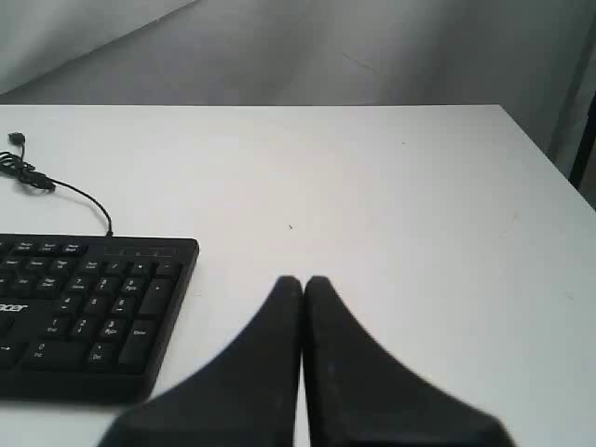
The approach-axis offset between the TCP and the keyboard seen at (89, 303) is 0.178 m.
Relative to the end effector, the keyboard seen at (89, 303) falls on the left.
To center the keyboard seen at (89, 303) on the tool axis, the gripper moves 0.144 m left and 0.102 m down.
